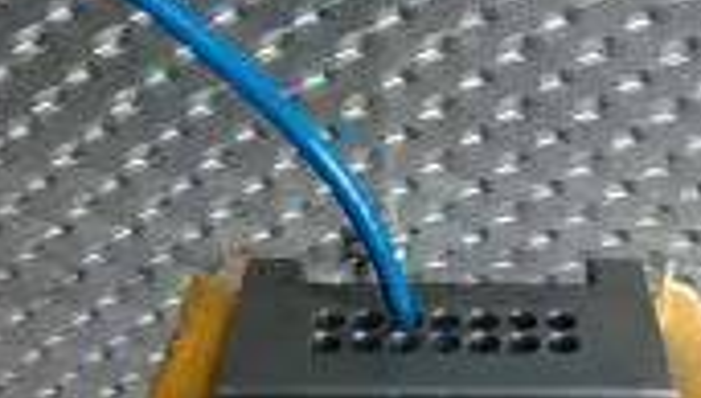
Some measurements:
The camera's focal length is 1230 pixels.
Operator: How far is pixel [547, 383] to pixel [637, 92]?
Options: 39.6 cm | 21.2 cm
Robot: 21.2 cm
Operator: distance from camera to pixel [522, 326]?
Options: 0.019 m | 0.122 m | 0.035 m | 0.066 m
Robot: 0.122 m
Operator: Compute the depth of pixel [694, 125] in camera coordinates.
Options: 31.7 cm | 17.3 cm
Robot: 31.7 cm
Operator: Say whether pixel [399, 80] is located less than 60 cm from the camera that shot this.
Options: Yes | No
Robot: Yes
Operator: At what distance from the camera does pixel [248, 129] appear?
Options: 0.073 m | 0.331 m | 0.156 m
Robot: 0.331 m
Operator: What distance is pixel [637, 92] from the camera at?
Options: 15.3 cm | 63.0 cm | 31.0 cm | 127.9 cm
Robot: 31.0 cm
